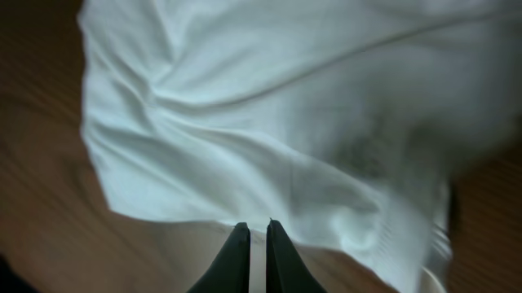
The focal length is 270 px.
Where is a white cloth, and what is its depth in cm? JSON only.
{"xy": [298, 112], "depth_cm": 16.5}
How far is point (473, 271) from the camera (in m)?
0.15
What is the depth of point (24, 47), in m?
0.22
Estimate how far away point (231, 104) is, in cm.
17.6
